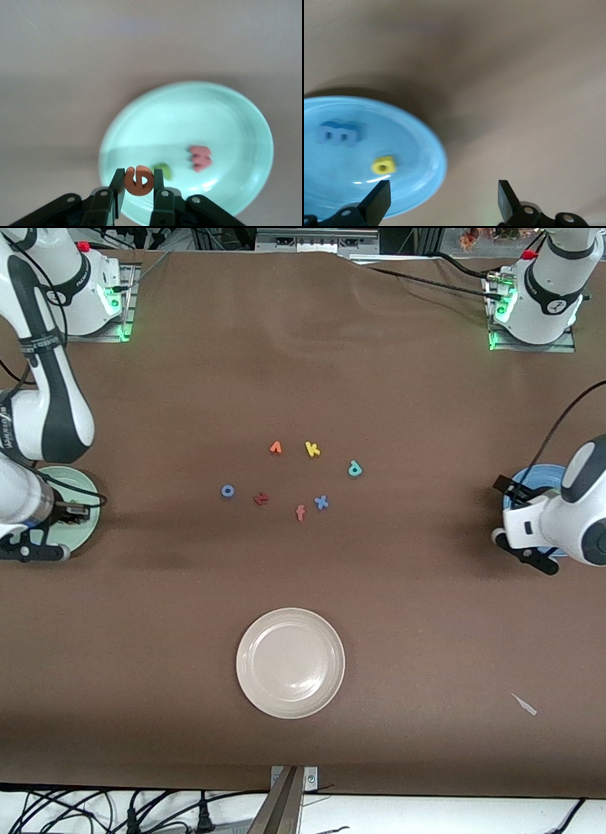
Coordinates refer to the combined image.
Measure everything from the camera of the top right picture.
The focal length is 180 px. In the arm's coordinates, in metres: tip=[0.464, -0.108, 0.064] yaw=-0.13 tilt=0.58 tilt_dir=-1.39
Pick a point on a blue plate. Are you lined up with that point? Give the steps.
Blue plate: pixel (413, 155)
Where the gripper would land: (439, 149)
Error right in the picture ≈ -0.031 m
Error up in the picture ≈ -0.024 m
Picture right, in the arm's axes = (cos(yaw), sin(yaw)) = (cos(-0.13), sin(-0.13)) = (0.992, -0.130)
Picture up, in the arm's axes = (-sin(yaw), cos(yaw)) = (0.130, 0.992)
Move = error right × picture right + error up × picture up = -0.031 × (0.992, -0.130) + (-0.024) × (0.130, 0.992) = (-0.034, -0.020) m
Target = tip + move = (0.464, -0.108) + (-0.034, -0.020) = (0.430, -0.128) m
Length of the move = √((-0.034)² + (-0.020)²) = 0.039 m
Lined up (within 0.02 m)? 0.039 ≥ 0.02, so no
